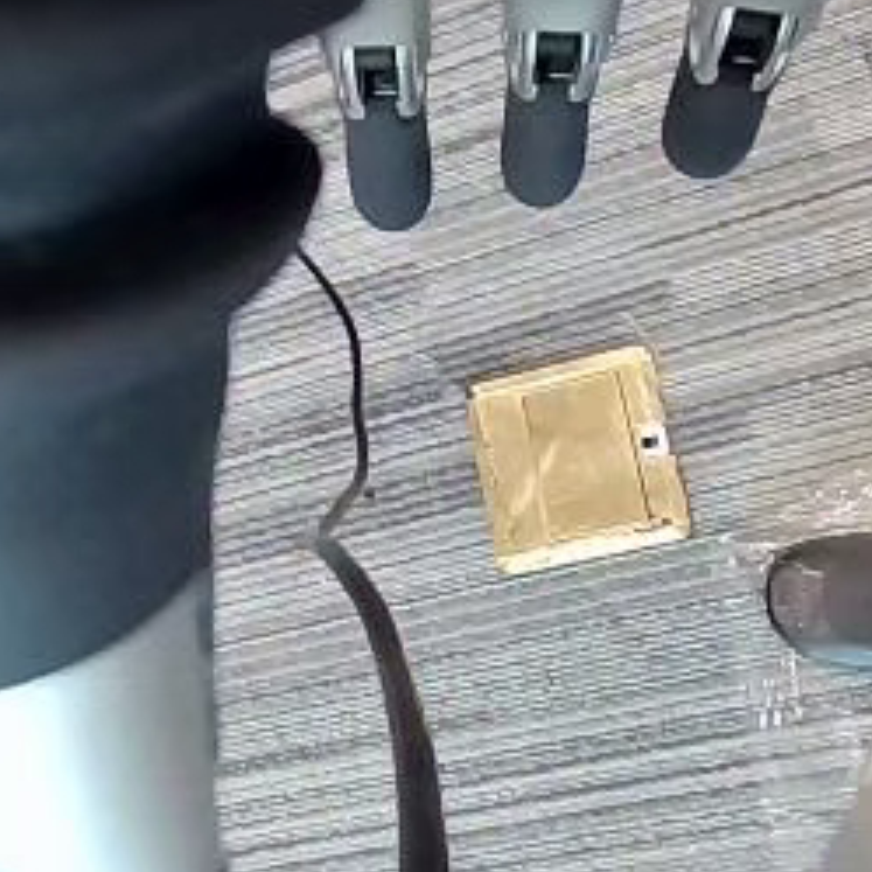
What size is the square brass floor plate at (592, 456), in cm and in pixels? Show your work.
Real size: about 10.7 cm
Edge pixels: (482, 478), (671, 441)
Apparent size = sqrt((671 - 482)^2 + (478 - 441)^2) = 193 px
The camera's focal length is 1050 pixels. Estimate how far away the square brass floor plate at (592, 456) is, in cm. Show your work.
Distance = focal length * real size / apparent size = 1050 * 10.7 / 193 = 58.2 cm
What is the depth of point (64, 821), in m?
0.063
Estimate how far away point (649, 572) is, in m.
0.595
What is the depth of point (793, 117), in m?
0.593
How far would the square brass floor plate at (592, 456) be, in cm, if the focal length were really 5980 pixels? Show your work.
Distance = focal length * real size / apparent size = 5980 * 10.7 / 193 = 331.5 cm
